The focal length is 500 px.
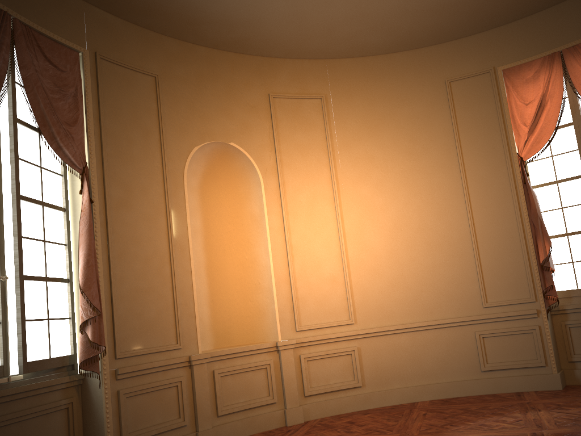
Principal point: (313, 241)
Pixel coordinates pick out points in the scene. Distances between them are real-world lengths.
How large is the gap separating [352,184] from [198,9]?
8.31ft

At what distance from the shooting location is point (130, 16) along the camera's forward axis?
4994 millimetres

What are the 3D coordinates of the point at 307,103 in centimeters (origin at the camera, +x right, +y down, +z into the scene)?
(-8, -169, 617)

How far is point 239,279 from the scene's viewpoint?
5830mm

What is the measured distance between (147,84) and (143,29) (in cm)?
61

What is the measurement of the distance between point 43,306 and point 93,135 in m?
1.57

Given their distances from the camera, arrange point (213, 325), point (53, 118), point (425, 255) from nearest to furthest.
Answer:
1. point (53, 118)
2. point (213, 325)
3. point (425, 255)

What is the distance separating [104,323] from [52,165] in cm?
143

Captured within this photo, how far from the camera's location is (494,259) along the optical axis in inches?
231

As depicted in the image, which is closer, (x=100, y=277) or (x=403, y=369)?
(x=100, y=277)

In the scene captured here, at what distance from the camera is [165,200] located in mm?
5015

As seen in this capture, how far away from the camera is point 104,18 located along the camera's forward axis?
4844mm

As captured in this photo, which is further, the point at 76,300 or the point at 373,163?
the point at 373,163

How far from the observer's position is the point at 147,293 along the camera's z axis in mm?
4689

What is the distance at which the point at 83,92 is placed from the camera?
15.0 feet

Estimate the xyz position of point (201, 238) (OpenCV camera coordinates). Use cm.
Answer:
(-127, -4, 572)

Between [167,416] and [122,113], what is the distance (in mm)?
2874

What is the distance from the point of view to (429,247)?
6.03 m

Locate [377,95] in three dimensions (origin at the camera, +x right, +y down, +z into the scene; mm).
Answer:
(794, -1825, 6311)

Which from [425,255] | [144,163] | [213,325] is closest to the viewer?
[144,163]

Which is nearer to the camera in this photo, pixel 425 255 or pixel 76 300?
pixel 76 300

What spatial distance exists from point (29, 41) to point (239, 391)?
145 inches

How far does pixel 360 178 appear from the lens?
615 cm
